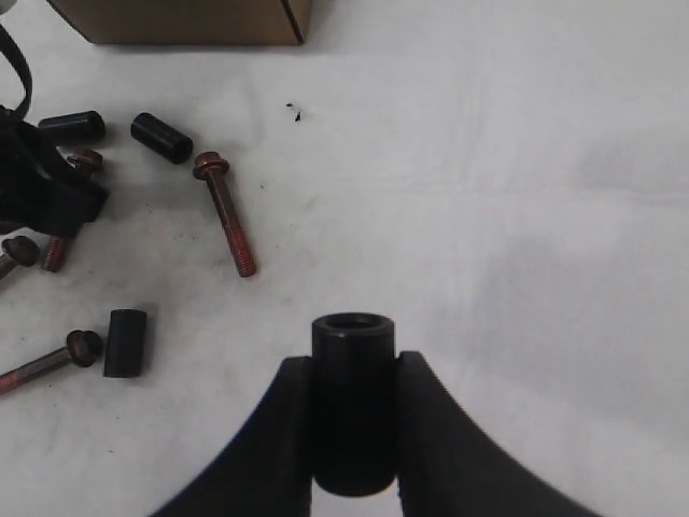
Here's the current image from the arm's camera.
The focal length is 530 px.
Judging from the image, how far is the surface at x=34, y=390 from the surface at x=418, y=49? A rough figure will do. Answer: 29cm
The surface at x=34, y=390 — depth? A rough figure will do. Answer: 29cm
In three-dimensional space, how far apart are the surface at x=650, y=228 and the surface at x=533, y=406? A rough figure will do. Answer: 10cm
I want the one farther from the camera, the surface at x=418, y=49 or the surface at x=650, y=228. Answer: The surface at x=418, y=49
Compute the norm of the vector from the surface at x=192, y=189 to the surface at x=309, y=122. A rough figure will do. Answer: 8cm
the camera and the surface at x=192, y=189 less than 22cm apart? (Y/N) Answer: N
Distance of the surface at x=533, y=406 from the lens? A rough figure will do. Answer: 24cm
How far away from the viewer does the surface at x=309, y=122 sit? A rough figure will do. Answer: 31cm
